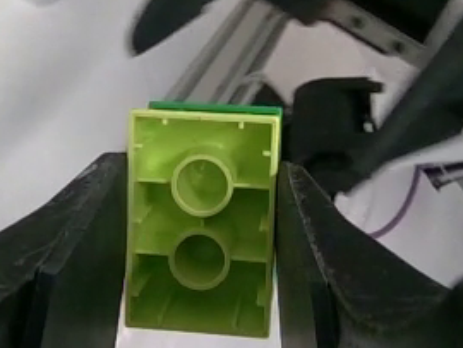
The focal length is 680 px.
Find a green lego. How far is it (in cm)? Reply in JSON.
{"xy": [203, 167], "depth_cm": 14.0}
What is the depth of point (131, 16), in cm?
60.9
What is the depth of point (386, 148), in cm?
21.6
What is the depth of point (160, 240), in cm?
14.0
